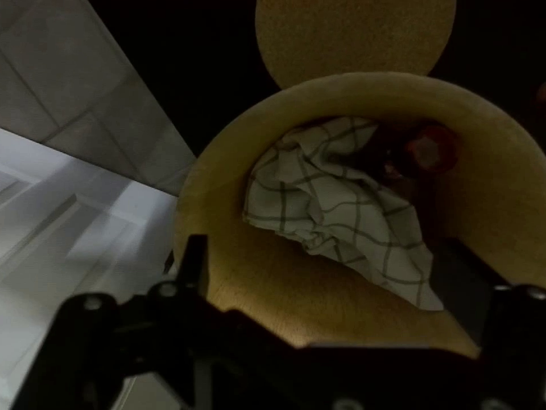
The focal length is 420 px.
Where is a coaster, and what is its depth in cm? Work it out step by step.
Position in the image: (355, 40)
Opposite edges: (258, 44), (446, 44)
Span in the image = 446 − 258 = 188 px
True span ≈ 17.8 cm
Distance from the camera = focal length × true span ÷ span in the image = 420 × 17.8 ÷ 188 = 39.8 cm
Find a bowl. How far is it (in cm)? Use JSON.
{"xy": [505, 171], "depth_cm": 31.4}
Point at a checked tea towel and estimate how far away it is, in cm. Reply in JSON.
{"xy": [346, 211], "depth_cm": 38.8}
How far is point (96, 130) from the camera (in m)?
1.27
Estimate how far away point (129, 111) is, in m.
1.23
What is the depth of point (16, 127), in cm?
131.0
